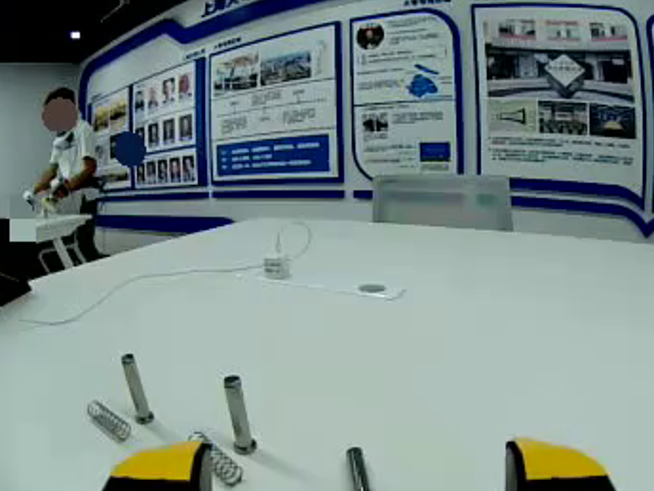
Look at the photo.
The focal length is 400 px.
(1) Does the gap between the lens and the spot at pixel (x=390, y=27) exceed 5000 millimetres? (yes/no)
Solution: No.
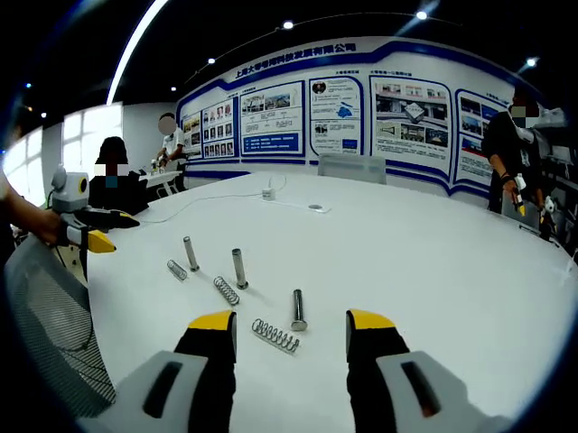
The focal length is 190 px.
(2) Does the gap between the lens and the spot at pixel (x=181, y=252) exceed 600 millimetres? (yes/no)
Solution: No.
